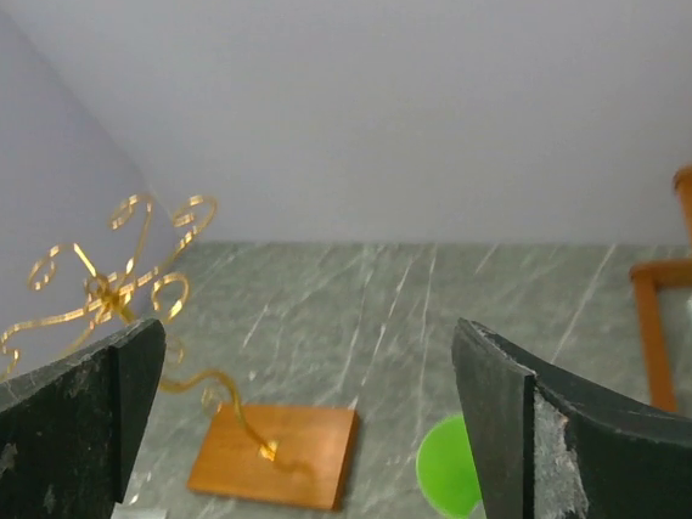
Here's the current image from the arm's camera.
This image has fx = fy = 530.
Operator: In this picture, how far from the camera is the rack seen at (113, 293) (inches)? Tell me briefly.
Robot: The rack seen at (113, 293) sits about 17.9 inches away.
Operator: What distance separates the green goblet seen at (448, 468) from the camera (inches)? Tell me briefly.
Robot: 16.9 inches or so.
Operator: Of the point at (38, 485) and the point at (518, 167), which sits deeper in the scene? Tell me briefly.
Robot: Looks like the point at (518, 167).
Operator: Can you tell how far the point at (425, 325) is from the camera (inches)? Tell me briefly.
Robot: 28.1 inches or so.
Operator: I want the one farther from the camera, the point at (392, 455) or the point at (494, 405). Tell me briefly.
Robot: The point at (392, 455) is farther.
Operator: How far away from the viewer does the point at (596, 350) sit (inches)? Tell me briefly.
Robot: Around 23.6 inches.
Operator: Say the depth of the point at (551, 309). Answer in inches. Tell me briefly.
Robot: The camera is 25.9 inches from the point at (551, 309).
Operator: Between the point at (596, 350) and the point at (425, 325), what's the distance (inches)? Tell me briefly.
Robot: The distance is about 8.3 inches.
